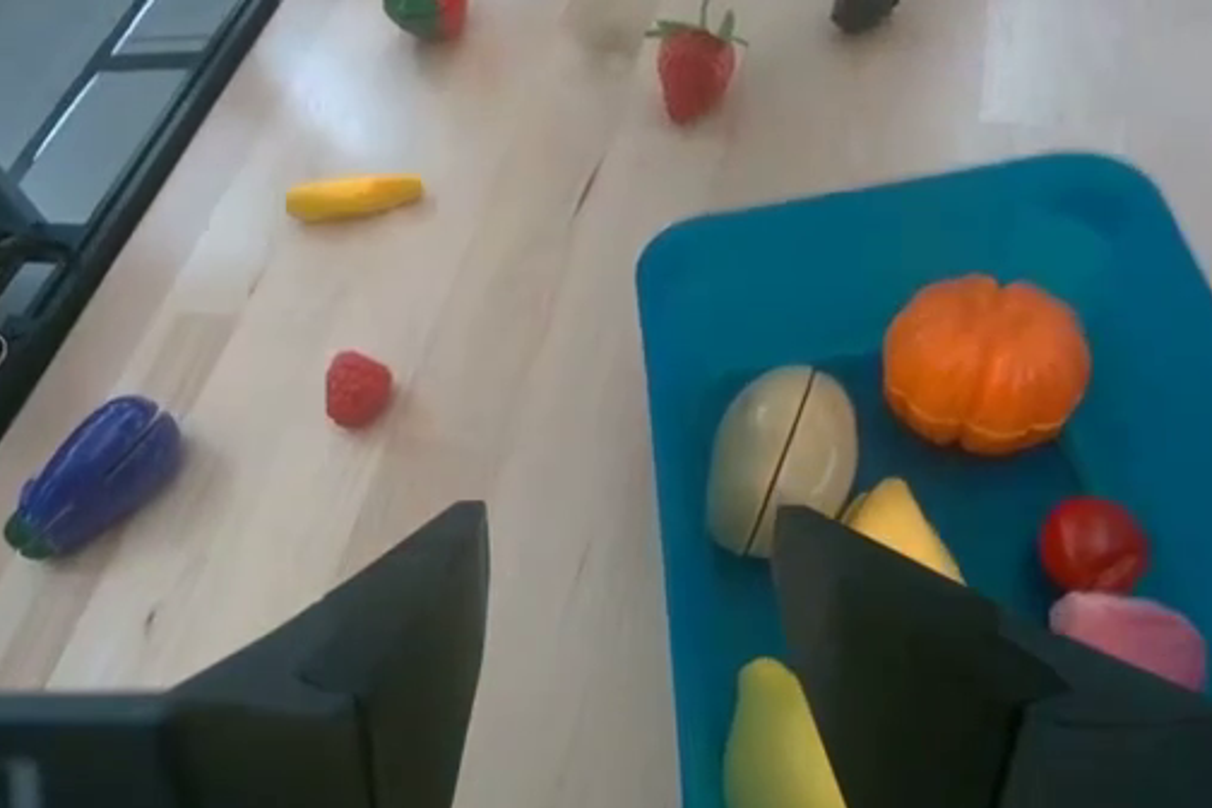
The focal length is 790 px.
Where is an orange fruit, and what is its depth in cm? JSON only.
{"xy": [987, 361], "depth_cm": 20.5}
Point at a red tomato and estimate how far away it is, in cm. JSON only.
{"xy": [1090, 539], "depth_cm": 20.1}
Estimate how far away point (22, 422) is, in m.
0.352
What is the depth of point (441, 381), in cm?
30.3
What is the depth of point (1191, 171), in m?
0.269
